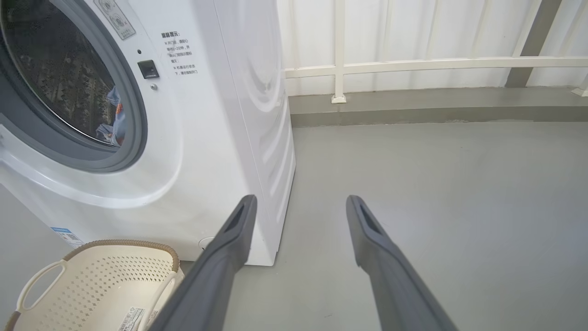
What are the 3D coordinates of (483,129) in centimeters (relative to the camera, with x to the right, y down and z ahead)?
(75.6, -14.3, 87.7)

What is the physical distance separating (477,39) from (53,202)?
4.775 feet

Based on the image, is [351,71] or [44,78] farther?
[351,71]

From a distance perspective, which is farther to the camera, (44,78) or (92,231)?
(92,231)

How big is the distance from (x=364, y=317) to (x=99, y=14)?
2.000 feet

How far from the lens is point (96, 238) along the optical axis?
0.533 meters

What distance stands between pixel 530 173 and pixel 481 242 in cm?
36.3

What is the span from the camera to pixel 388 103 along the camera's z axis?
3.281ft

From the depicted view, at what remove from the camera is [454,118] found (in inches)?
36.52

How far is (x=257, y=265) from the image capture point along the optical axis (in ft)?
1.688

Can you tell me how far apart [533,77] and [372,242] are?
1471 millimetres

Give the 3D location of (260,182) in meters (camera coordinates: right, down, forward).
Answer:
(-0.062, 0.032, 0.421)

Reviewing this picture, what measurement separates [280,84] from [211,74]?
323 mm

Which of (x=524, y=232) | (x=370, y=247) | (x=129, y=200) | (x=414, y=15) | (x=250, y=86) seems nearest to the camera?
(x=370, y=247)

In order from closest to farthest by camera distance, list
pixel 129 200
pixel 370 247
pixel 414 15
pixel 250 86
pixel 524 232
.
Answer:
pixel 370 247 → pixel 250 86 → pixel 129 200 → pixel 524 232 → pixel 414 15

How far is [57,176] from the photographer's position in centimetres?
43.2

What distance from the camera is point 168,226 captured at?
0.458 meters

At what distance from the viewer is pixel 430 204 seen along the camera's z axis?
2.016 feet

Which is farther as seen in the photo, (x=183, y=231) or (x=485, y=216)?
(x=485, y=216)

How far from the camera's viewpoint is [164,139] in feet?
1.126

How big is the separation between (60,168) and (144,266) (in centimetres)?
26.7

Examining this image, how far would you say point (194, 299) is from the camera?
5.5 centimetres

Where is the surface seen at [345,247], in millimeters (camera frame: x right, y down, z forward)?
(124, 199, 543)
